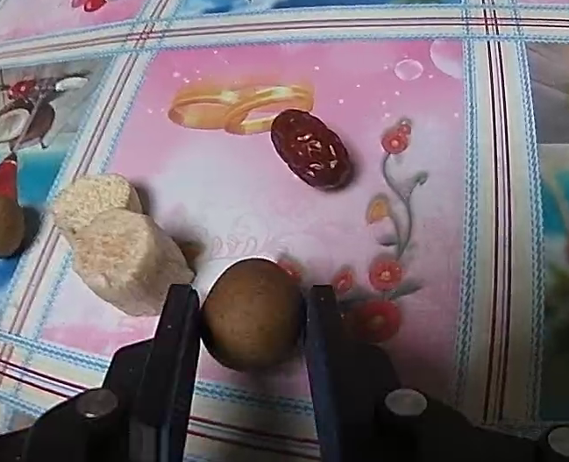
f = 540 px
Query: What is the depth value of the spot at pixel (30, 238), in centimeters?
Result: About 17.7 centimeters.
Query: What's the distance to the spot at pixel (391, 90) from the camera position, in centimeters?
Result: About 17.1 centimeters.
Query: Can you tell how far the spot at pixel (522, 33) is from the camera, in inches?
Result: About 6.7 inches.
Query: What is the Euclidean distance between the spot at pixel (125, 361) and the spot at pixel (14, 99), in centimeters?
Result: About 18.0 centimeters.
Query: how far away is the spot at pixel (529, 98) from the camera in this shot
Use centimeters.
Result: About 15.6 centimeters.
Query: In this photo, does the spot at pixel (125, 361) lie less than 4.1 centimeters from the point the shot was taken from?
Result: No.
